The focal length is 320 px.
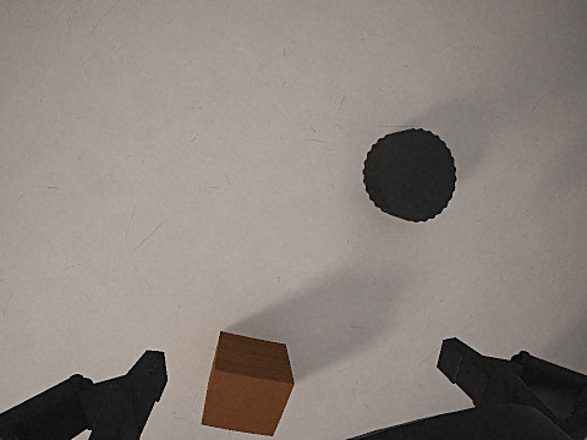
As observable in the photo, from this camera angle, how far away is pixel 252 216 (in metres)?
0.156

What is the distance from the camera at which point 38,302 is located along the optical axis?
14.5 cm

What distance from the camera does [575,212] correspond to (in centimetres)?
19.2

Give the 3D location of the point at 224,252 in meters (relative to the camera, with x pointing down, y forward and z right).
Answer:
(0.016, 0.157, -0.034)

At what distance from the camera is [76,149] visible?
13.7cm

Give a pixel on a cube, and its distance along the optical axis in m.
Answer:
(247, 385), 0.130 m

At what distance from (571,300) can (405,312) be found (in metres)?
0.188

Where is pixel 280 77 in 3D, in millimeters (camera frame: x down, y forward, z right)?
(-70, 148, -5)

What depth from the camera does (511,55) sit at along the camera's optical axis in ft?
0.539

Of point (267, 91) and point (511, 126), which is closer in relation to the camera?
point (267, 91)

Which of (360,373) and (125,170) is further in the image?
(360,373)

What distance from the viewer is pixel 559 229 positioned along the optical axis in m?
0.190

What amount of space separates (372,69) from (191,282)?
14.7 centimetres

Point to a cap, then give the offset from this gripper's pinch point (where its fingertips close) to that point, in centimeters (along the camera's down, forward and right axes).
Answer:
(410, 175), offset (-7.5, 3.3, 4.7)

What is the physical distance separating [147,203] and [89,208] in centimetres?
3.3

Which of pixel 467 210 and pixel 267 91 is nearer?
pixel 267 91

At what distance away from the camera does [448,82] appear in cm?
16.0

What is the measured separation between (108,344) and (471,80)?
268mm

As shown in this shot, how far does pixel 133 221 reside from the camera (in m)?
0.148
